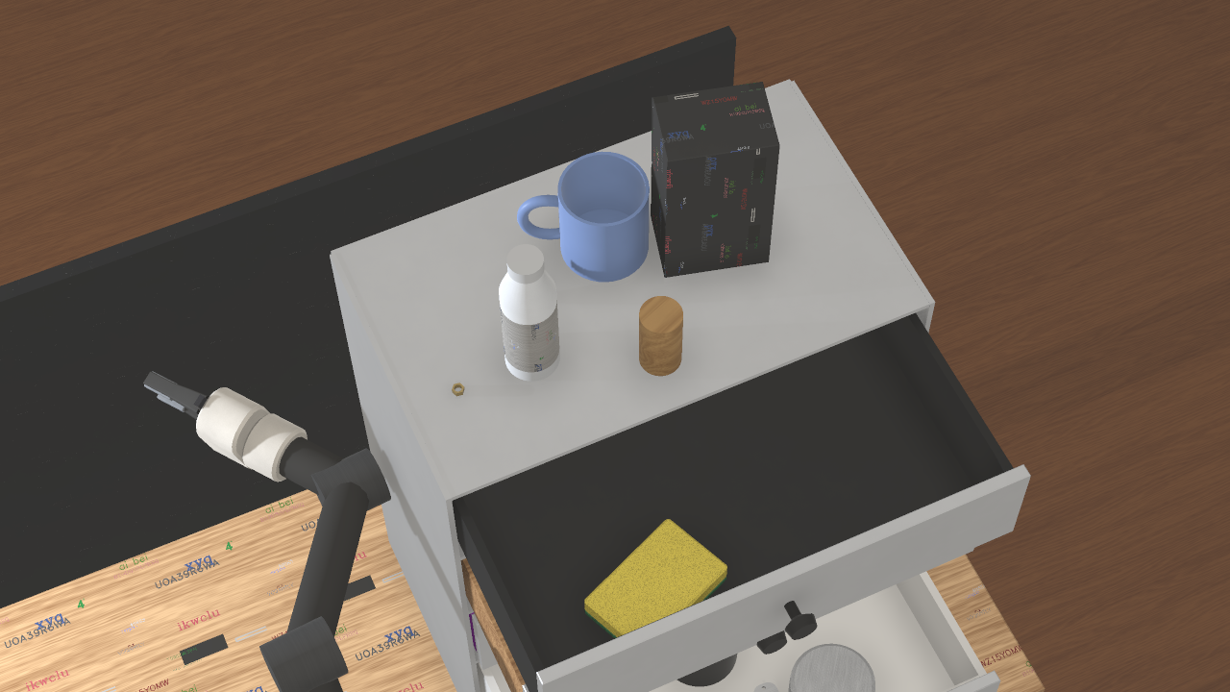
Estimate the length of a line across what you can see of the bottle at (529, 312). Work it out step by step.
Physical span ≈ 4.7 cm
Edge pixels: (500, 315), (557, 310)
Apparent span = sqrt((557 - 500)^2 + (315 - 310)^2) = 57 px
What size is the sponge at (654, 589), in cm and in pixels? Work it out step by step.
Physical span ≈ 11.3 cm
Edge pixels: (610, 634), (701, 544)
Apparent span = sqrt((701 - 610)^2 + (634 - 544)^2) = 128 px
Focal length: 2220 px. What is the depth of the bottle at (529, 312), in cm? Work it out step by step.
Distance from the camera = focal length * physical span / apparent span = 2220 * 4.7 / 57 = 183.1 cm
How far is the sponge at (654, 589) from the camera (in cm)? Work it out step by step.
Distance from the camera = focal length * physical span / apparent span = 2220 * 11.3 / 128 = 196.0 cm
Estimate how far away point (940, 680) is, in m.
2.24
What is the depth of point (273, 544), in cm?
246.1
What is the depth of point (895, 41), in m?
4.02
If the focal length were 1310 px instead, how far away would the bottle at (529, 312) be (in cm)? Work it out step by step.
Distance from the camera = focal length * physical span / apparent span = 1310 * 4.7 / 57 = 108.0 cm
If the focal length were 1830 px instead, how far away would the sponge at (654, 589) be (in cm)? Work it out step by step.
Distance from the camera = focal length * physical span / apparent span = 1830 * 11.3 / 128 = 161.6 cm
